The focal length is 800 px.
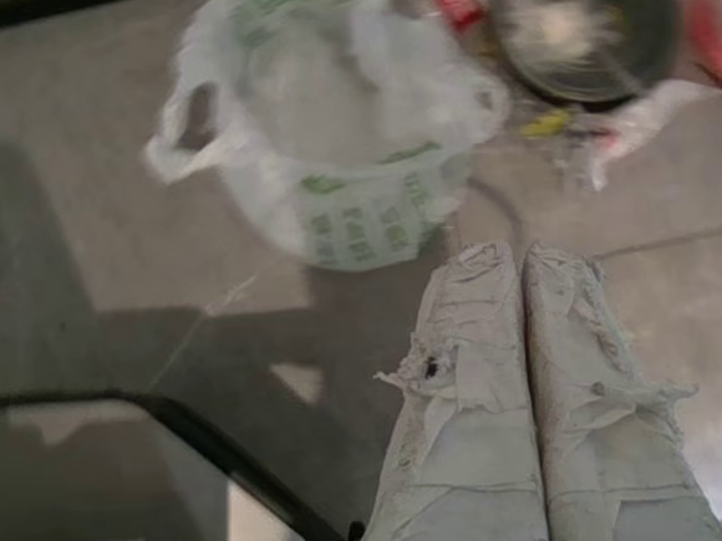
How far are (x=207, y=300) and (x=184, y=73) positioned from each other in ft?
0.765

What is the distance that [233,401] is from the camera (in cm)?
78.8

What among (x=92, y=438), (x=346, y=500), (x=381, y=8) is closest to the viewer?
(x=92, y=438)

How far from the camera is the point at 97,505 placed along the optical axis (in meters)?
0.537

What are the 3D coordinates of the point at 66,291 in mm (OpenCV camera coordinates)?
(-287, 22, 826)

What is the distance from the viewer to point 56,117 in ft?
2.798

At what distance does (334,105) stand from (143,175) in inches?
8.92

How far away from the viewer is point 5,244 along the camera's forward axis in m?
0.841

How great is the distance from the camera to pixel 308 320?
0.789 m

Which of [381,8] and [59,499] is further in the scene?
[381,8]

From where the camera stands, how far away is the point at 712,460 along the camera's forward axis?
28.35 inches

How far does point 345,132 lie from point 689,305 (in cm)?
36.0

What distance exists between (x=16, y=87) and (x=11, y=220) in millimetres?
136

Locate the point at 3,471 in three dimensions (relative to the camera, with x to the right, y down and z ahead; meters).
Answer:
(-0.232, 0.132, 0.545)

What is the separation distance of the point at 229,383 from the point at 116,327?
12.5 cm

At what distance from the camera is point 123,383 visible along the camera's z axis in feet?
2.642

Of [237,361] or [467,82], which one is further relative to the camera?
[237,361]

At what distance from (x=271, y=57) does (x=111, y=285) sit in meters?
0.280

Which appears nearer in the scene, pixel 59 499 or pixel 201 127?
pixel 59 499

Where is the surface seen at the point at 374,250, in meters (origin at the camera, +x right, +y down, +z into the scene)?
(0.012, -0.016, 0.699)

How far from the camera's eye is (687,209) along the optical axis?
0.754 metres

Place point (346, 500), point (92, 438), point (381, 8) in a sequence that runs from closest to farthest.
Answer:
point (92, 438) < point (381, 8) < point (346, 500)

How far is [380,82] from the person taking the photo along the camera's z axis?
2.115 feet
